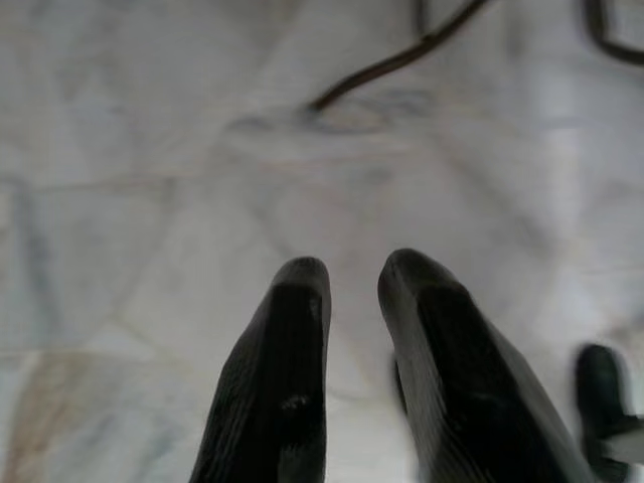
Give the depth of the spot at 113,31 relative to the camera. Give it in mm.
867 mm or so.
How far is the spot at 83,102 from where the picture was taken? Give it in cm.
85.7 cm from the camera.
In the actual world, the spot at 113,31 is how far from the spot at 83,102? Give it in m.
0.166 m
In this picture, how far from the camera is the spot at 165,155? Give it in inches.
32.6 in, roughly.
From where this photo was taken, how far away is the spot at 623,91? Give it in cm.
81.2 cm or so.
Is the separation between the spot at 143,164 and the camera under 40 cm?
no
